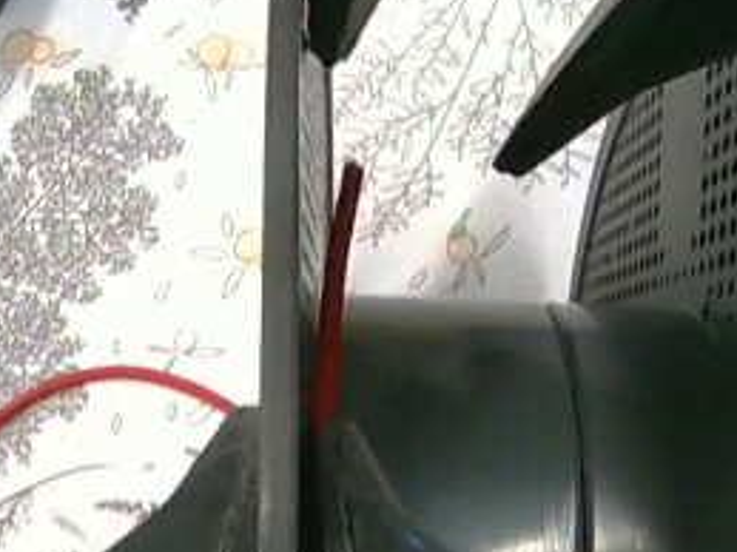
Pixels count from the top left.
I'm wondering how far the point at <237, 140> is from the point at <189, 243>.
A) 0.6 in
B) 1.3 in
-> B
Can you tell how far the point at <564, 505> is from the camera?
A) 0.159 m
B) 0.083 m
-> A
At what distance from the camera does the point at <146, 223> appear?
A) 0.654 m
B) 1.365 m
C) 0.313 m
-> C
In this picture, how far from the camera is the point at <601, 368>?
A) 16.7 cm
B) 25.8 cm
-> A
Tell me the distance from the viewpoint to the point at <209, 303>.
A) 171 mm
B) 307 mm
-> B
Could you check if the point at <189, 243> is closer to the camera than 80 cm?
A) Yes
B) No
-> A
